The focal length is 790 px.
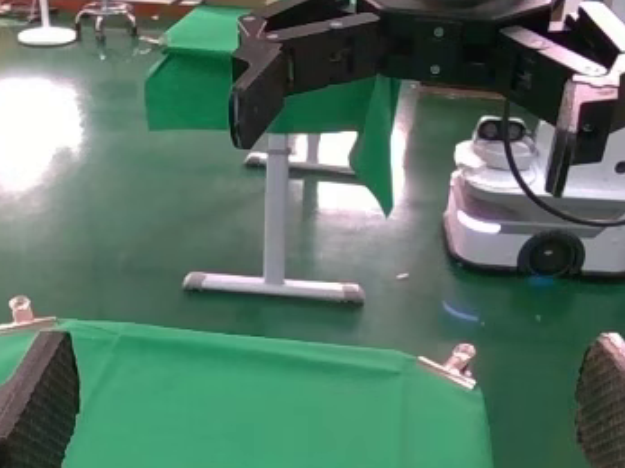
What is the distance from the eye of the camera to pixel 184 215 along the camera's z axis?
2.885 meters

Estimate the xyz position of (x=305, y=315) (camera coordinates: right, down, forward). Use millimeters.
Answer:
(-23, 243, 2287)

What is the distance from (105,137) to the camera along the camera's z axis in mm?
3505

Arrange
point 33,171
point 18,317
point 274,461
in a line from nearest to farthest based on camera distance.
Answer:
point 274,461
point 18,317
point 33,171

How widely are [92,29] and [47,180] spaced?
225.1cm

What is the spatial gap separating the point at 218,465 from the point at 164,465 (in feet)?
0.174

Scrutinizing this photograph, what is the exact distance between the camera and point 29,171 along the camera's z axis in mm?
3149

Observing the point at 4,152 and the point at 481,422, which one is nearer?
the point at 481,422

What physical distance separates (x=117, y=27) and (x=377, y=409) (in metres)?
4.717

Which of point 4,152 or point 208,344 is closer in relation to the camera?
point 208,344

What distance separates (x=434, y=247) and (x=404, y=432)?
1914mm

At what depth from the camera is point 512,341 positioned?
2.228 meters

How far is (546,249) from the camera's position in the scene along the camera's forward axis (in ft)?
8.021

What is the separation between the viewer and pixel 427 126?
3738 millimetres

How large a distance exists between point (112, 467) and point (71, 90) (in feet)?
11.758

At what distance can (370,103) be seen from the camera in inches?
76.47

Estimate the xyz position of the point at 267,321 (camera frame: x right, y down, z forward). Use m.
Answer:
(-0.132, 0.256, 2.261)

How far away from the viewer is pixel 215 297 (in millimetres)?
2374

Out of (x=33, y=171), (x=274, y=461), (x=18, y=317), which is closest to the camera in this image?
(x=274, y=461)

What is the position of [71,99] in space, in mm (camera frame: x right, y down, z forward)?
(-1200, -658, 3925)

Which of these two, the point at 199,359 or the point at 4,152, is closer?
the point at 199,359

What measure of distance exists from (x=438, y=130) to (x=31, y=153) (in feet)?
5.912

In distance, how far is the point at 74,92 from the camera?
3999 millimetres
